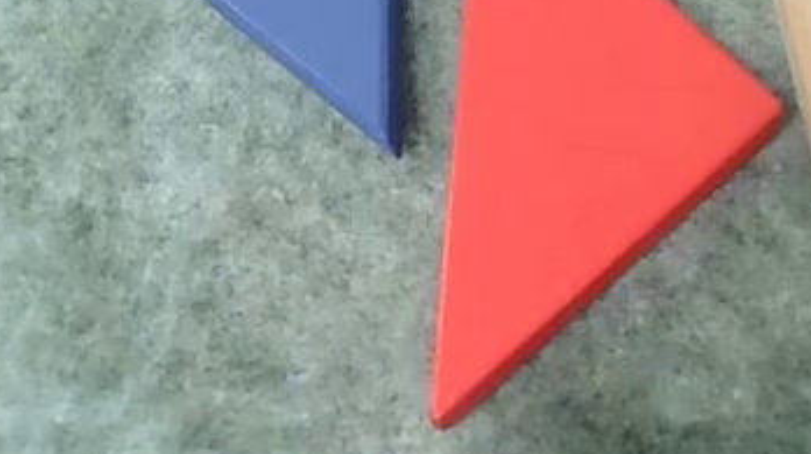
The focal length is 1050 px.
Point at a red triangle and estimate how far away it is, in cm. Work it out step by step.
Pixel: (604, 112)
Endpoints: (456, 134), (746, 158)
Size in the image = sqrt((746 - 456)^2 + (158 - 134)^2) = 291 px
True size ≈ 4.3 cm
Distance from the camera = focal length * true size / size in the image = 1050 * 4.3 / 291 = 15.5 cm
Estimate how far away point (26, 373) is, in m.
0.171
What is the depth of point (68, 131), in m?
0.180
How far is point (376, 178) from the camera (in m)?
0.168
